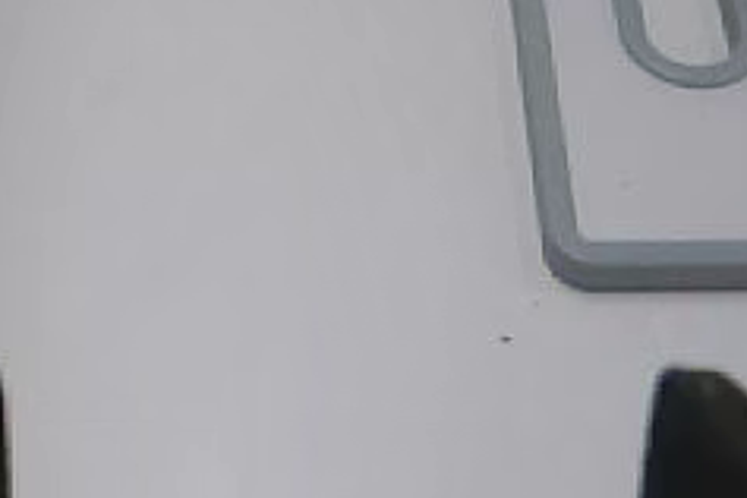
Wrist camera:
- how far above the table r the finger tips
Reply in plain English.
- The fingertips are 22.0 cm off the table.
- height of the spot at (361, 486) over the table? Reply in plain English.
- Relative to the table, the height of the spot at (361, 486) is 0.0 cm.
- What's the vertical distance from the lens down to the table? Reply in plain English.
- The lens's height over the table is 33.4 cm.
